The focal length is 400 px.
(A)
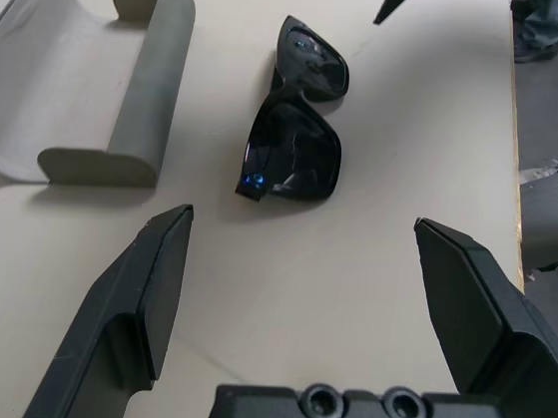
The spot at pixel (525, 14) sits 1562 mm from the camera.
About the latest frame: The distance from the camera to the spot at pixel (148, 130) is 202 mm.
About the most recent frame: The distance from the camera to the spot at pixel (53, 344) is 163 mm.
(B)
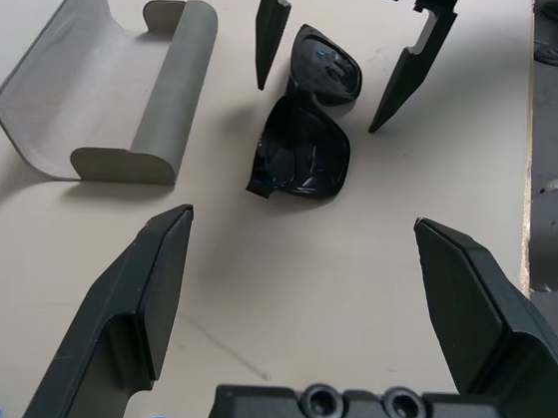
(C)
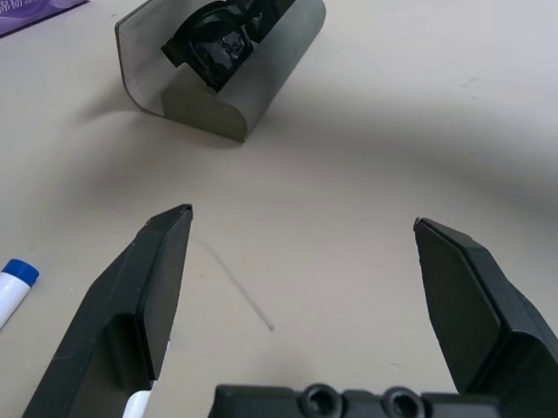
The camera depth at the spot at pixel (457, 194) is 228 mm.
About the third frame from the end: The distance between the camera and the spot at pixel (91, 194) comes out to 205 mm.
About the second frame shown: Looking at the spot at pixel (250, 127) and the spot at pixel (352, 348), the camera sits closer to the spot at pixel (352, 348).
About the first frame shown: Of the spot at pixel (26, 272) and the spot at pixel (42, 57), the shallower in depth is the spot at pixel (26, 272).
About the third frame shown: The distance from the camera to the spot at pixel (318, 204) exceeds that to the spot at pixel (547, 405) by 147 mm.
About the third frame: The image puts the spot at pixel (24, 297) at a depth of 174 mm.
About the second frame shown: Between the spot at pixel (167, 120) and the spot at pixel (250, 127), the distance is 54 mm.
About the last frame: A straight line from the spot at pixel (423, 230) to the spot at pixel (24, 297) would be 171 mm long.
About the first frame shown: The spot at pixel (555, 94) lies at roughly 1401 mm from the camera.
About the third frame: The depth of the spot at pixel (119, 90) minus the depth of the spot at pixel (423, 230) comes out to 149 mm.
